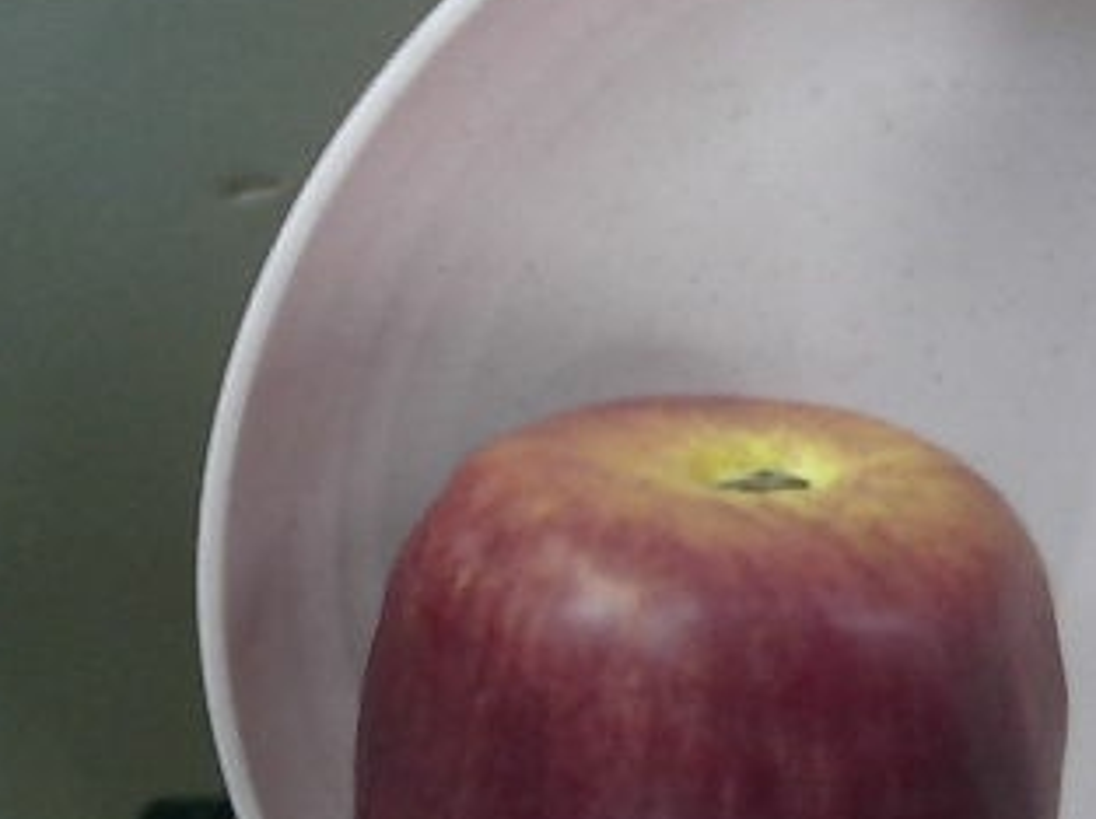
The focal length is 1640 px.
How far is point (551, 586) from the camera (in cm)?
14.7
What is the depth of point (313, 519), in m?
0.195
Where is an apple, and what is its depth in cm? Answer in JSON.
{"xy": [712, 698], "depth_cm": 14.3}
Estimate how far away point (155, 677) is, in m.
0.219
